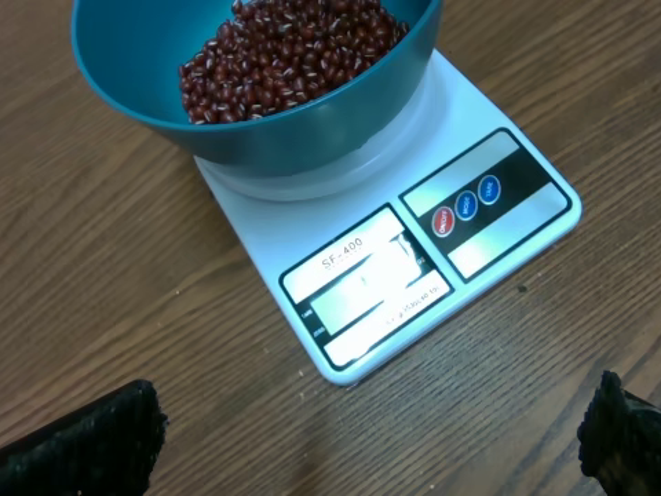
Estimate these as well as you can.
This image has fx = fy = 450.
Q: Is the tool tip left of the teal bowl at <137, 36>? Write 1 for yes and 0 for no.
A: 0
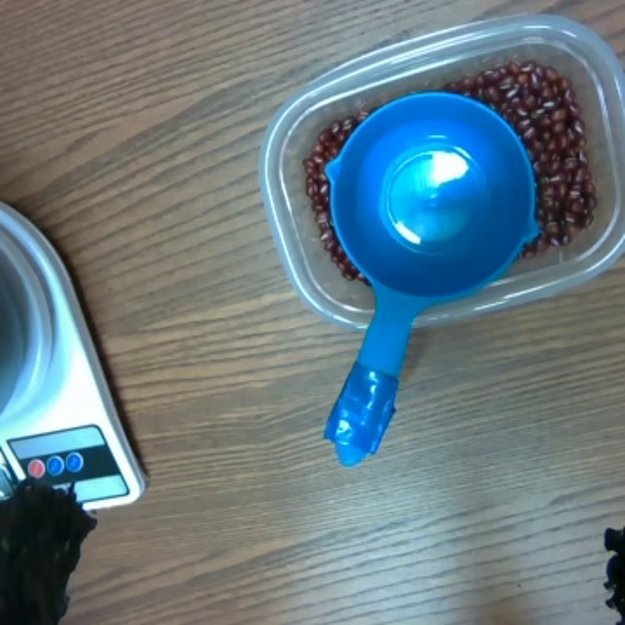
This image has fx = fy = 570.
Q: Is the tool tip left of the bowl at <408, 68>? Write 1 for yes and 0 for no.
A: 1
